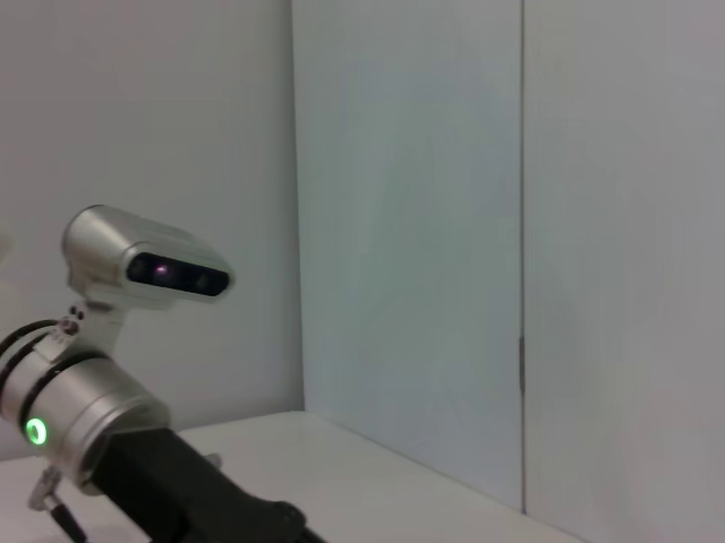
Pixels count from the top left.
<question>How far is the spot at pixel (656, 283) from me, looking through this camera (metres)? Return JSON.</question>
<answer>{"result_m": 0.454}</answer>
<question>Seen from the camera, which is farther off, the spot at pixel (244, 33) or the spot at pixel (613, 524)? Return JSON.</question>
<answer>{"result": "spot at pixel (244, 33)"}</answer>
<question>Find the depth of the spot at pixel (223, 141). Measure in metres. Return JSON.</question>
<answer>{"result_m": 0.821}</answer>
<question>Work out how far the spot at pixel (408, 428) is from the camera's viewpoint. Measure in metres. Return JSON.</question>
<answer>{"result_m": 0.709}</answer>
